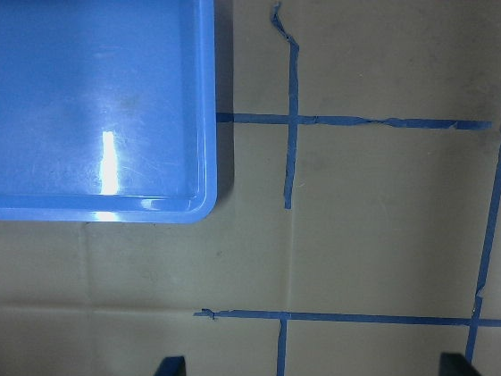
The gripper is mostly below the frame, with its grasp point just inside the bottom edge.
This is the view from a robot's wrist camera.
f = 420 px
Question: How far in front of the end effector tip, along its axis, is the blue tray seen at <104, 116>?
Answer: Roughly 31.8 centimetres ahead of the tips.

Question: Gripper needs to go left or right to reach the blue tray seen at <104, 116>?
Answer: Left, judging by the image.

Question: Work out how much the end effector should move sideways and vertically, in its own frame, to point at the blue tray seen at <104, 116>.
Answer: It's 20.8 centimetres to the left and 13.2 centimetres up.

